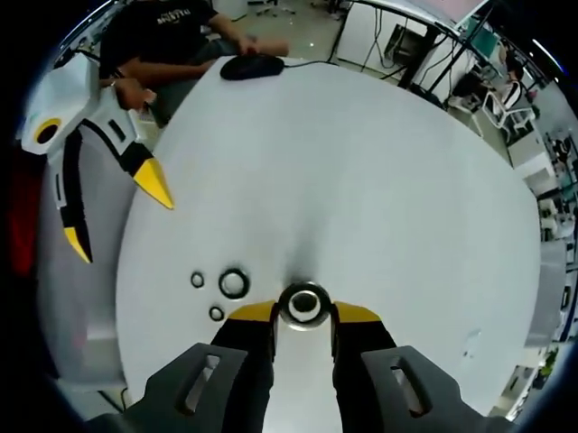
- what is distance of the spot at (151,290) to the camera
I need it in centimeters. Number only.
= 17.9
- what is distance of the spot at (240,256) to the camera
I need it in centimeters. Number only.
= 19.6
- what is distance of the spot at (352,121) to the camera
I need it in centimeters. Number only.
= 24.1
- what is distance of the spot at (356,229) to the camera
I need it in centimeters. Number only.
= 20.9
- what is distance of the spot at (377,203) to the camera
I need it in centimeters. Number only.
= 21.7
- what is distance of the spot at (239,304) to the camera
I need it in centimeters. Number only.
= 18.6
